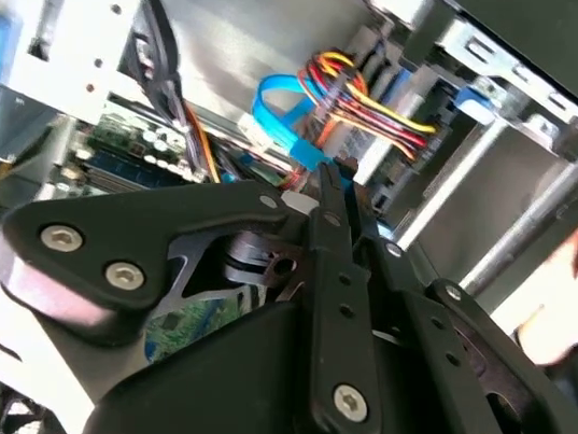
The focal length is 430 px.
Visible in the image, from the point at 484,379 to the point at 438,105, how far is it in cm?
12.5

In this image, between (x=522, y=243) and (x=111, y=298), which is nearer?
(x=111, y=298)

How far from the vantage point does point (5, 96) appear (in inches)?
6.59

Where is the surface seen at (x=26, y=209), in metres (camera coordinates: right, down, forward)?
(-0.046, -0.001, 0.075)

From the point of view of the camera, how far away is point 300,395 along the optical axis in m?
0.07

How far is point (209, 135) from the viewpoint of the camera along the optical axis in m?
0.28

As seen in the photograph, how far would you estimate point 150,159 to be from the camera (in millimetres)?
320

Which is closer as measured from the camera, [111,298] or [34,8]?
[111,298]

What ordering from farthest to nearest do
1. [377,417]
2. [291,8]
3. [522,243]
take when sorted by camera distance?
[291,8] > [522,243] > [377,417]

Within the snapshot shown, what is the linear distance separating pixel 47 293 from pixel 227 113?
28.6cm

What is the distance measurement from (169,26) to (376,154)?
109 mm

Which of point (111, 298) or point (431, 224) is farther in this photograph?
point (431, 224)

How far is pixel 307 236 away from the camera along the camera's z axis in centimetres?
11.4

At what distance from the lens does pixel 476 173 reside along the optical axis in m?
0.28

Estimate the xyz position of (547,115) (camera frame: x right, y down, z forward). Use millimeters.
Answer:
(116, -45, 186)

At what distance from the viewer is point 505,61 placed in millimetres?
161

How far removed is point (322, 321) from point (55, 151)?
0.32 metres

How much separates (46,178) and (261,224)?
29.7 centimetres

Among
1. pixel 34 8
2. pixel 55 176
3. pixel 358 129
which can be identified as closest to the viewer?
pixel 34 8

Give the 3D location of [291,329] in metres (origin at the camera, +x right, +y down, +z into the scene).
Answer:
(0.000, 0.022, 0.085)

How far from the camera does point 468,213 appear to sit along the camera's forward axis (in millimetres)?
273

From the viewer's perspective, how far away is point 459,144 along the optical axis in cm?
19.9

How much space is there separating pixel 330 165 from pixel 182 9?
200 mm
